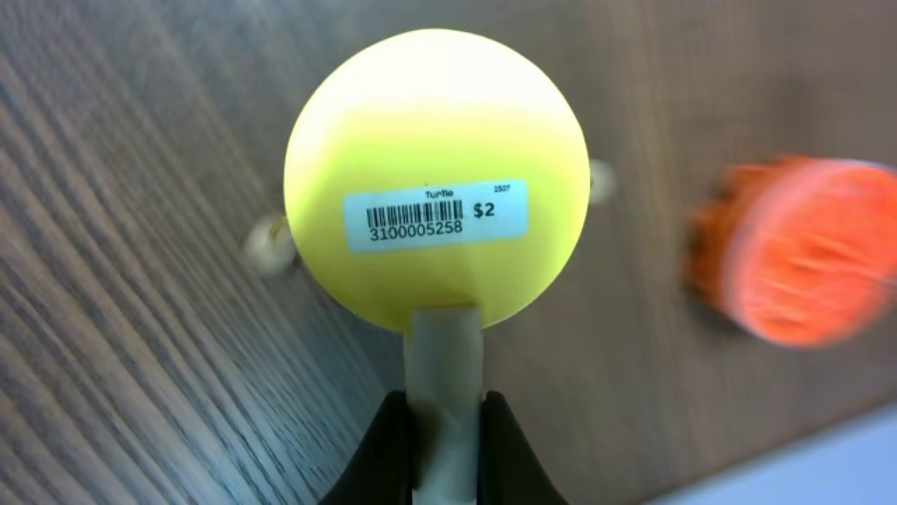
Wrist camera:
What vertical correction in the tool frame aligns the tool tip with the yellow toy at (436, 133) in cm? Just the number. Use signs: + is down. -5.7
Find the left/right offset of the yellow toy relative to the tips of the gripper. Use cm. Just the number. Positive means right. -0.1
